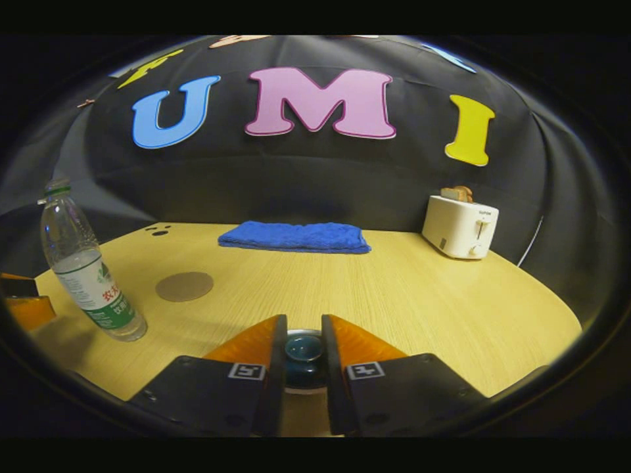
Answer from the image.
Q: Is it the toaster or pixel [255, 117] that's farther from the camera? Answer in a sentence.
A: In terms of distance to the camera, between the toaster and pixel [255, 117] the larger belongs to pixel [255, 117].
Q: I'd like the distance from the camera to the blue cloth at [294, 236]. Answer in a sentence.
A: From where the picture was taken, the blue cloth at [294, 236] is about 541 mm away.
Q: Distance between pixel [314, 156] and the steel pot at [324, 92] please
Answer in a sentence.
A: I don't see a steel pot.
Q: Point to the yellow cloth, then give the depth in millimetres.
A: I can't find the yellow cloth in this picture.
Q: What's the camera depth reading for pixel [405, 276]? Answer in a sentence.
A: The distance from the camera to pixel [405, 276] is 375 mm.
